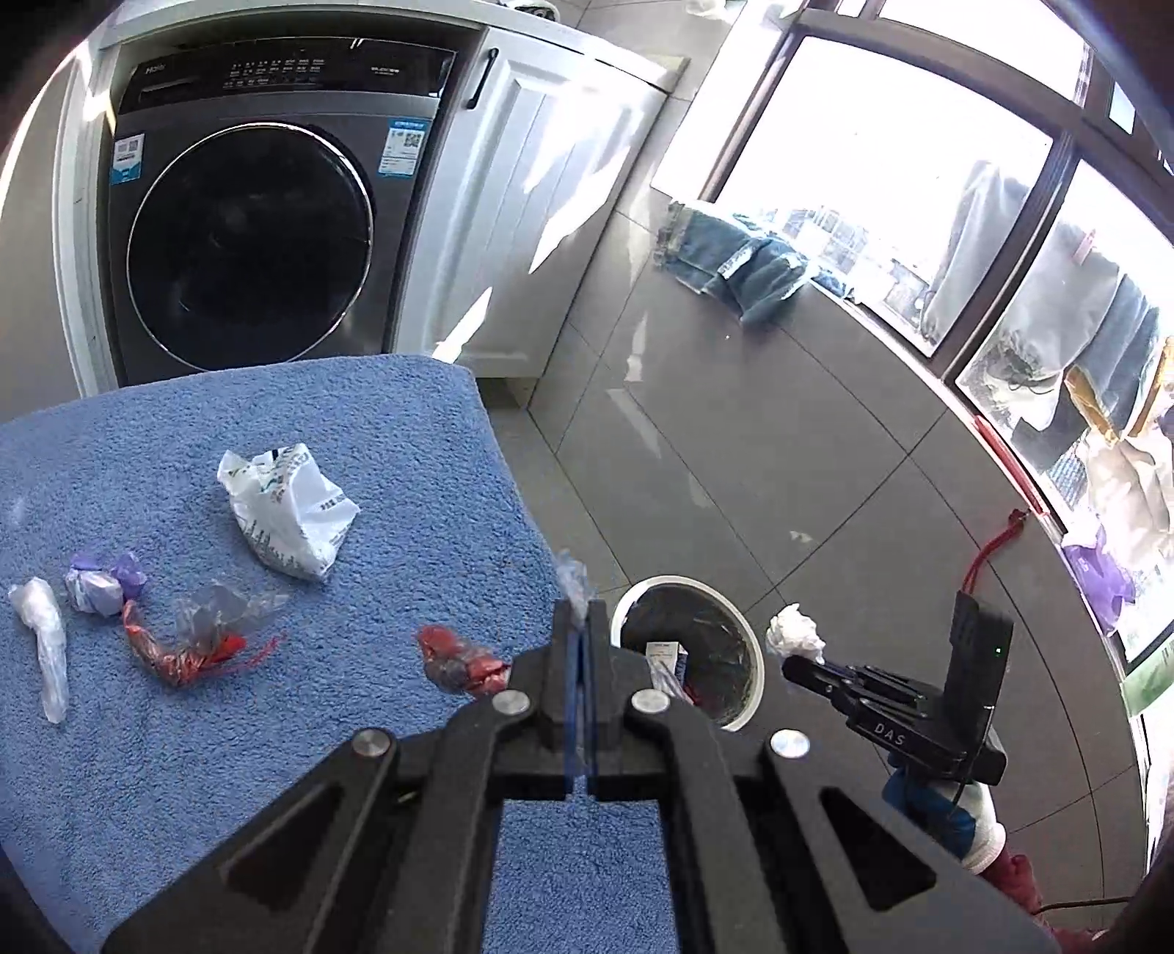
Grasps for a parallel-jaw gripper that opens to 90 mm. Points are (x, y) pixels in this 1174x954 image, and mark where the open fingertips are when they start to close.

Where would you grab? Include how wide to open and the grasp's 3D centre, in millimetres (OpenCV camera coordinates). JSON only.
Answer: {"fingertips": [[244, 544], [319, 457]], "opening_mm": 83, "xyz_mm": [-187, 2, 239]}

